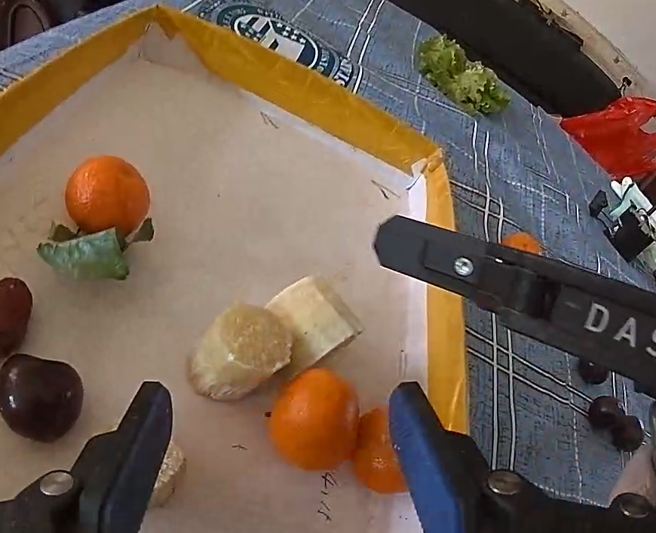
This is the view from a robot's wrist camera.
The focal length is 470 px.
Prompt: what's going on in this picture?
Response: a gripper is reaching over a shallow tray with yellow-taped edges that holds small orange citrus fruits, pale cut chunks and some dark fruit, all on a blue patterned cloth.

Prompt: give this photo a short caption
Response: gripper over a tray of fruit

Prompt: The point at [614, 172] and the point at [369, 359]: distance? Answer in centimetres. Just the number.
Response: 134.8

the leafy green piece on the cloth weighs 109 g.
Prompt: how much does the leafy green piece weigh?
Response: it weighs 109 g.

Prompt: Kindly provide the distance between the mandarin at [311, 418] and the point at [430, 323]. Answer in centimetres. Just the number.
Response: 10.4

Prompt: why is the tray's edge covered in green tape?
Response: the tape on the tray's edge is actually yellow, not green.

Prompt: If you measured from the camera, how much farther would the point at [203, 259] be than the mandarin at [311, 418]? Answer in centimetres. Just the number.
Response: 5.9

